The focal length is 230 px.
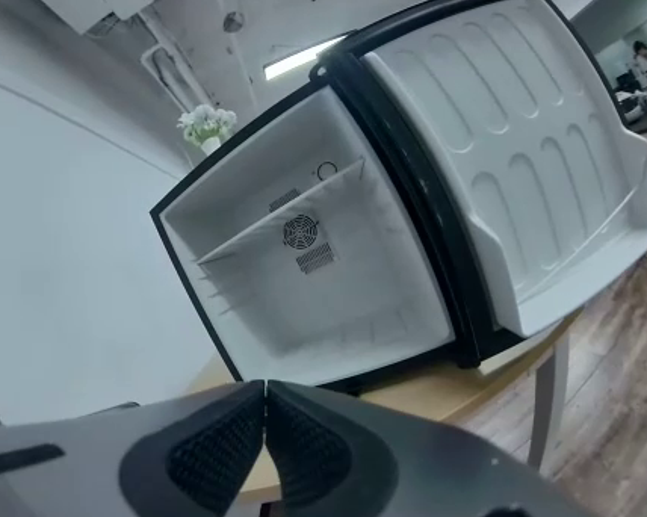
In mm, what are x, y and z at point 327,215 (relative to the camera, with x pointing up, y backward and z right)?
(101, -541, 10)

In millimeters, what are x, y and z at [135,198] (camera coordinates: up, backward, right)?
(378, -1030, -1080)

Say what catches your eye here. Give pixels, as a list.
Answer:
- shelf (283, 212)

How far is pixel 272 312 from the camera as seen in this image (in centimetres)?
58.1

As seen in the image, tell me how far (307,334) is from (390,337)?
0.776 ft

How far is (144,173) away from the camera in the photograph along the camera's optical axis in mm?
1278

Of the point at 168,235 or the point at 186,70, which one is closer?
the point at 168,235

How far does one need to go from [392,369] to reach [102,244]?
1.06 meters

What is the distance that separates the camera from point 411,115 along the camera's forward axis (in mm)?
249

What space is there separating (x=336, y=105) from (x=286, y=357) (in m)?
0.52

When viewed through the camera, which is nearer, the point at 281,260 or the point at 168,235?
the point at 168,235

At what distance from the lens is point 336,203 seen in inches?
21.05

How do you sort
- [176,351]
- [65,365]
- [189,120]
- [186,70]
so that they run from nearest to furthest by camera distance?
1. [65,365]
2. [189,120]
3. [176,351]
4. [186,70]

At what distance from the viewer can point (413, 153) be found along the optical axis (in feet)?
0.84

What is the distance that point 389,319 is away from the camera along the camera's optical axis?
1.586ft

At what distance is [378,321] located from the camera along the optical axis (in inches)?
19.70

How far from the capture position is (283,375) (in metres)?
0.44
